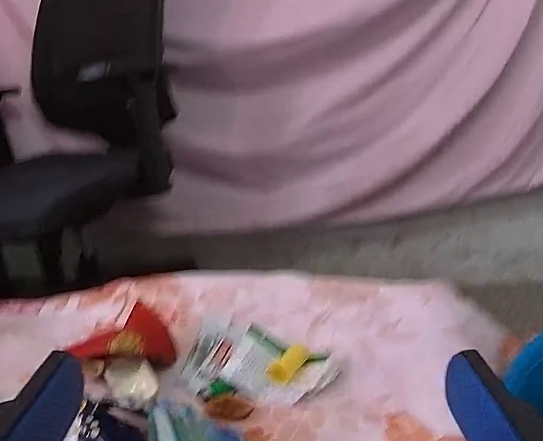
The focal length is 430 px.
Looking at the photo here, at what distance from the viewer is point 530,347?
316mm

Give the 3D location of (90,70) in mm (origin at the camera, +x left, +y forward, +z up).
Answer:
(286, 614, 241)

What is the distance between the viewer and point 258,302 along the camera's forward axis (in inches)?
14.44

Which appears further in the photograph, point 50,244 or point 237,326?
point 50,244

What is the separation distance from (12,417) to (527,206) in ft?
4.234

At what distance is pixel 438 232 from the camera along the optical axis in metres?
1.161

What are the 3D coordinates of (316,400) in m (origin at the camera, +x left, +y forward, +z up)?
(-0.029, 0.257, -0.115)

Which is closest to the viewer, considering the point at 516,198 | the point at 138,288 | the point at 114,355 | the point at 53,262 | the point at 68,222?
the point at 114,355

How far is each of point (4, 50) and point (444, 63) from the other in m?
1.170

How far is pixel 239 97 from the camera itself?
3.409 ft

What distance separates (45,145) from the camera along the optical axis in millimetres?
1086

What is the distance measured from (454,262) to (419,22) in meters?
0.681

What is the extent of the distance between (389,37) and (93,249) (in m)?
0.876

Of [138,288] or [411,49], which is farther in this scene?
[411,49]

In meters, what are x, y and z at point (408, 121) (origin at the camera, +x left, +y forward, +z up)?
(-0.333, 0.994, 0.242)

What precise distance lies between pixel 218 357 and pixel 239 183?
0.844 meters

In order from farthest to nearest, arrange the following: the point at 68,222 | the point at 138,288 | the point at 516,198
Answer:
the point at 516,198
the point at 68,222
the point at 138,288

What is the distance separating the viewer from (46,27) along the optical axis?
0.951 m

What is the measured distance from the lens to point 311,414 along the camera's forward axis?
243 millimetres

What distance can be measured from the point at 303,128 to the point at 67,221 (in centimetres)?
60.6

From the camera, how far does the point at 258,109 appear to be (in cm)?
103.9

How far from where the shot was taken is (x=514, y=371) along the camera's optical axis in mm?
291

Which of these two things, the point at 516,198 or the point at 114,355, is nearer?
the point at 114,355
